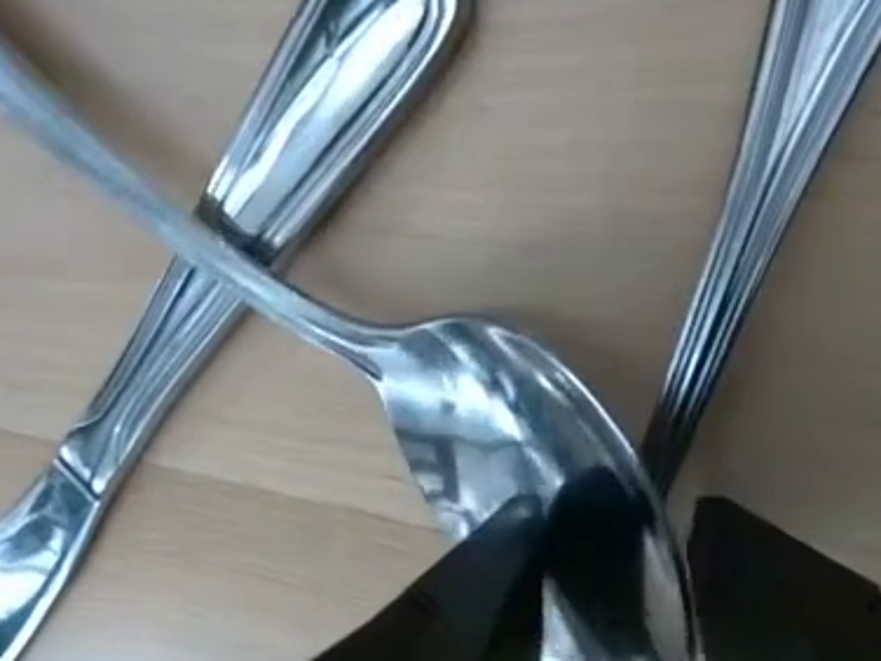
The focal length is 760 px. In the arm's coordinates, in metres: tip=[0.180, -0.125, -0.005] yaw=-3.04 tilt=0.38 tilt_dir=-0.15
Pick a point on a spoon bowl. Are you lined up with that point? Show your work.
Spoon bowl: pixel (518, 469)
Going straight down, the gripper lands at: (628, 529)
Offset right in the picture ≈ -0.011 m
Offset up in the picture ≈ 0.012 m
Picture right, in the arm's axes = (cos(yaw), sin(yaw)) = (cos(-3.04), sin(-3.04)) = (-0.995, -0.101)
Picture up, in the arm's axes = (-sin(yaw), cos(yaw)) = (0.101, -0.995)
Move = offset right × picture right + offset up × picture up = -0.011 × (-0.995, -0.101) + 0.012 × (0.101, -0.995) = (0.012, -0.011) m
Target = tip + move = (0.180, -0.125) + (0.012, -0.011) = (0.192, -0.136) m
Distance to move = √(0.012² + (-0.011)²) = 0.016 m
Lined up (within 0.02 m)? 0.016 < 0.02, so yes
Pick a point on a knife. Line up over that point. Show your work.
Knife: pixel (228, 308)
Going straight down, the gripper lands at: (628, 529)
Offset right in the picture ≈ -0.063 m
Offset up in the picture ≈ 0.030 m
Picture right, in the arm's axes = (cos(yaw), sin(yaw)) = (cos(-3.04), sin(-3.04)) = (-0.995, -0.101)
Picture up, in the arm's axes = (-sin(yaw), cos(yaw)) = (0.101, -0.995)
Move = offset right × picture right + offset up × picture up = -0.063 × (-0.995, -0.101) + 0.030 × (0.101, -0.995) = (0.066, -0.023) m
Target = tip + move = (0.180, -0.125) + (0.066, -0.023) = (0.246, -0.148) m
Distance to move = √(0.066² + (-0.023)²) = 0.070 m
Lined up before moving (within 0.02 m)? 0.070 ≥ 0.02, so no
